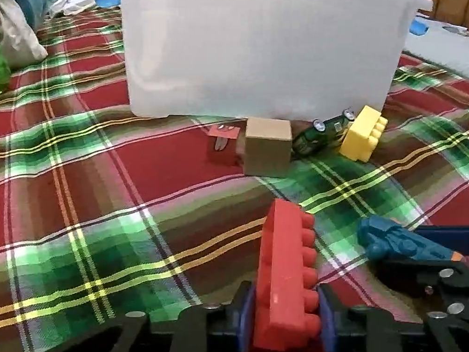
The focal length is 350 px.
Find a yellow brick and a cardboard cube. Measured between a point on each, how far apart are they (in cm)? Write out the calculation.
Yellow brick: pixel (363, 133), depth ≈ 23.9 cm
Cardboard cube: pixel (266, 147), depth ≈ 21.2 cm
Difference across the image ≈ 6.9 cm
Depth difference = 23.9 - 21.2 = 2.7 cm
Distance = sqrt(difference across the image^2 + depth difference^2) = sqrt(6.9^2 + 2.7^2) = 7.4 cm
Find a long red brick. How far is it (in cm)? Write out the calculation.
Position in the image: (285, 278)
Edges: (257, 274), (318, 277)
Size in the image = sqrt((318 - 257)^2 + (277 - 274)^2) = 61 px
Physical size ≈ 2.6 cm
Distance = focal length * physical size / size in the image = 350 * 2.6 / 61 = 14.9 cm
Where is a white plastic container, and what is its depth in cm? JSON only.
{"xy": [262, 44], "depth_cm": 25.1}
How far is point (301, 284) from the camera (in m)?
0.135
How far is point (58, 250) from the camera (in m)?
0.153
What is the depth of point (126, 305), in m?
0.143
